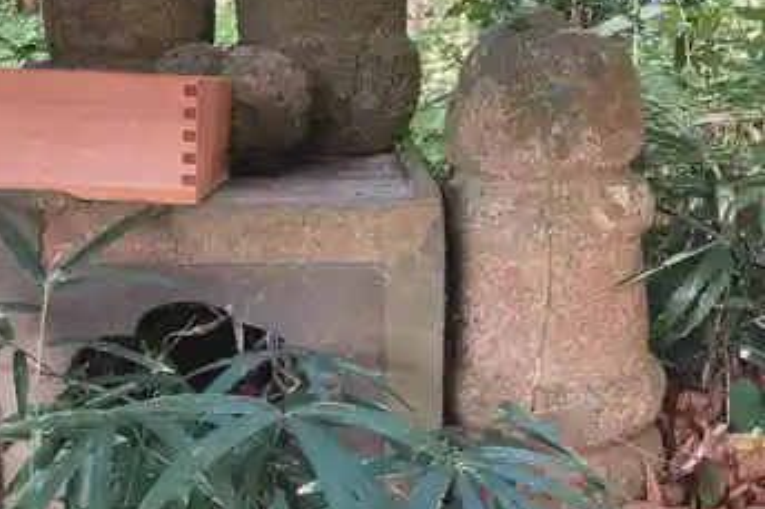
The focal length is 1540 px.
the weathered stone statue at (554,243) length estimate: 51 cm
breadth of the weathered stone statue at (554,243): 20 cm
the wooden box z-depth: 150 cm
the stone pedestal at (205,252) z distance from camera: 158 cm
